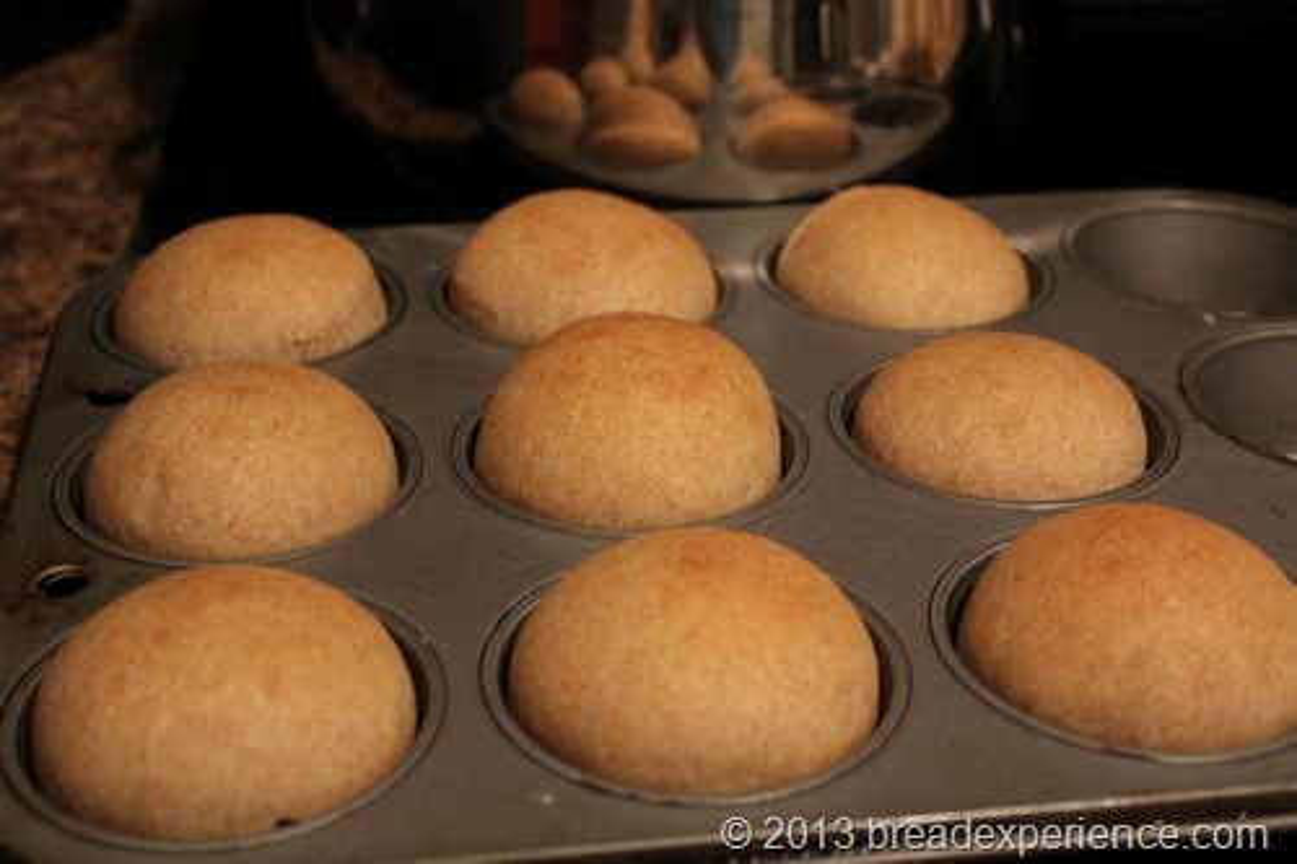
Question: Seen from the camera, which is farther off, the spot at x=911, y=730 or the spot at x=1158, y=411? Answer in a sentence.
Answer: As for the spot at x=911, y=730 and the spot at x=1158, y=411, the farther away is the spot at x=1158, y=411.

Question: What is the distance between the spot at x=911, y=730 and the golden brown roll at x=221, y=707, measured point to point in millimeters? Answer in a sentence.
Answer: From the spot at x=911, y=730 to the golden brown roll at x=221, y=707 it is 122 mm.

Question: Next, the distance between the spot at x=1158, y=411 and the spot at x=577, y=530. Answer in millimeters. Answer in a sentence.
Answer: The distance from the spot at x=1158, y=411 to the spot at x=577, y=530 is 138 mm.

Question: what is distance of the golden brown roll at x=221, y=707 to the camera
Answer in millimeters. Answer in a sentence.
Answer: The golden brown roll at x=221, y=707 is at a depth of 450 mm.

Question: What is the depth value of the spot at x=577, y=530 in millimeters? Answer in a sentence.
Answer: The spot at x=577, y=530 lies at roughly 525 mm from the camera.

